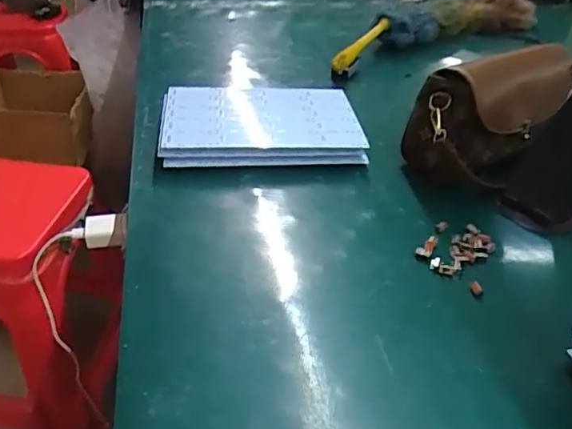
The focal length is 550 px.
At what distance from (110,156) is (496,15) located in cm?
102.2

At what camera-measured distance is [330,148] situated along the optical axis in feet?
2.115

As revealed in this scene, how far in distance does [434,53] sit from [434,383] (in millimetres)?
654

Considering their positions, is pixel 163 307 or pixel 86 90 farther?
pixel 86 90

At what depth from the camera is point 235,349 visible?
42.3 cm

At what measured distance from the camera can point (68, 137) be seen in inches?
55.67

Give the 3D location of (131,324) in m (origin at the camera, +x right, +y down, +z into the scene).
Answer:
(-0.123, 0.088, 0.440)

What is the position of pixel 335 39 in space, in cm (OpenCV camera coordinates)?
(9.2, -32.5, 102.0)

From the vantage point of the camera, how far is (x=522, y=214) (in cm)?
59.5

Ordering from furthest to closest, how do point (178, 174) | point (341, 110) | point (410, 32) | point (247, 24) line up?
1. point (247, 24)
2. point (410, 32)
3. point (341, 110)
4. point (178, 174)

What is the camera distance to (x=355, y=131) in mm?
668

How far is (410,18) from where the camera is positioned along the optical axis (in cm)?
97.7

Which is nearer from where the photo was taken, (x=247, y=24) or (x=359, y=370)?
(x=359, y=370)

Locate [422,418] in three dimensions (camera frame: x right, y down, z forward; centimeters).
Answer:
(9.6, 14.3, 39.3)

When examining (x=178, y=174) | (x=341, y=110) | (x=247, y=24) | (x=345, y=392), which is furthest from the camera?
(x=247, y=24)

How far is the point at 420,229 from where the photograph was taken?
0.562m

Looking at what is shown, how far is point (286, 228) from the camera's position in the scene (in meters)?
0.554

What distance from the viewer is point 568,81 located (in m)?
0.625

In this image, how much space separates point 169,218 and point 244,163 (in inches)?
4.96

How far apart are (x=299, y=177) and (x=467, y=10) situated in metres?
0.631

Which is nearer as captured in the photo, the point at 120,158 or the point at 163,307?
the point at 163,307

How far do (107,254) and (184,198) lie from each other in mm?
655

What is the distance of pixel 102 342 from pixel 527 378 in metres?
0.923
